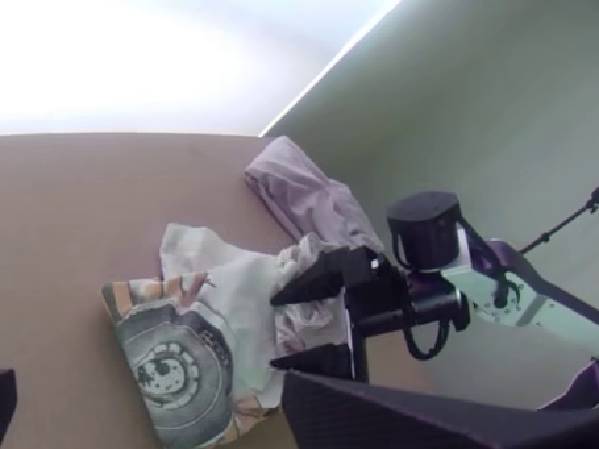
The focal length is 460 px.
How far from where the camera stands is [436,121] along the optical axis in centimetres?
193.6

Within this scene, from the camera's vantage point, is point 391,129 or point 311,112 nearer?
point 311,112

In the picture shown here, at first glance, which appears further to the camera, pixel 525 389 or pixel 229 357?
pixel 525 389

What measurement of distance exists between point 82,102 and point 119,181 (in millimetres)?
365

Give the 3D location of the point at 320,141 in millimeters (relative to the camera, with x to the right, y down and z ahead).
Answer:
(88, -305, 1684)

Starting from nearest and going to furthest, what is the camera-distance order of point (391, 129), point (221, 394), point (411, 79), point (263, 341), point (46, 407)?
1. point (46, 407)
2. point (221, 394)
3. point (263, 341)
4. point (411, 79)
5. point (391, 129)

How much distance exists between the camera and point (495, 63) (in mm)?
1754

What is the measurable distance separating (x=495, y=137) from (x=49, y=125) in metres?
1.690

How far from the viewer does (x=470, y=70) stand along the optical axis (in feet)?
5.888

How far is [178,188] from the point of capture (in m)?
0.621

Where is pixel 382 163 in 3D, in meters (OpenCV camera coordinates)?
(0.398, -0.280, 2.101)

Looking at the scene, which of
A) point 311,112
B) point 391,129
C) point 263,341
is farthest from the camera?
point 391,129

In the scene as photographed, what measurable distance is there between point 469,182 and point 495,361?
2.429 feet

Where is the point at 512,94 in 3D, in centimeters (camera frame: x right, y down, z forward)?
(94.6, -54.7, 173.3)

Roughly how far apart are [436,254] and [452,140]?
1.634 metres

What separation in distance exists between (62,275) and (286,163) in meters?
0.462

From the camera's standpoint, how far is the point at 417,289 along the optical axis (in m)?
0.436

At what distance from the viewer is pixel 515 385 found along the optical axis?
5.557 feet

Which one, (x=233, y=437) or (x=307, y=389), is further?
(x=233, y=437)

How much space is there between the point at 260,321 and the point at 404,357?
456 mm

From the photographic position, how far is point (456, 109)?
6.165 feet

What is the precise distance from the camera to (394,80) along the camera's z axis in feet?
5.147

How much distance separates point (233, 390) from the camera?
1.446ft
